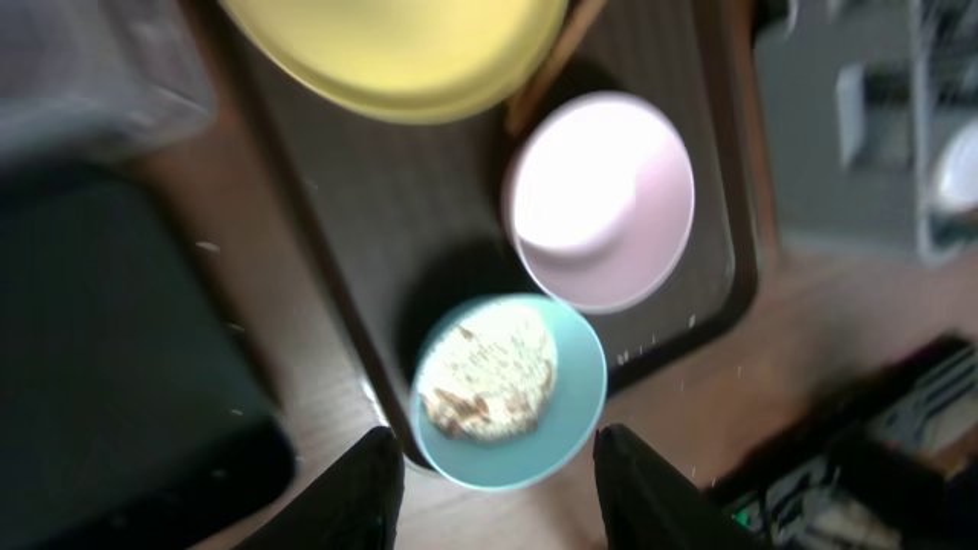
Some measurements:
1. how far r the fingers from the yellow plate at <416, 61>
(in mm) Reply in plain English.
Straight-line range from the fingertips to the yellow plate at <416, 61>: 236 mm.
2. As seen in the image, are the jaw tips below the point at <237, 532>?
No.
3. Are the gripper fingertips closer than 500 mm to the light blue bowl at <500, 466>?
Yes.
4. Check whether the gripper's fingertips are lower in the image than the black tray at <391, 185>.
Yes.
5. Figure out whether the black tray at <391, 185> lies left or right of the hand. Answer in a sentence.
Measured against the claw, the black tray at <391, 185> lies left.
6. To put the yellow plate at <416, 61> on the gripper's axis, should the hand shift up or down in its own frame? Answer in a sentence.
To aim directly at the yellow plate at <416, 61>, the end effector must shift, in its own frame, up.
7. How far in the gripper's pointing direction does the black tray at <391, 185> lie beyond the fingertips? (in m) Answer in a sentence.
Looking down the gripper's axis, the fingertips are behind the black tray at <391, 185> by 0.206 m.
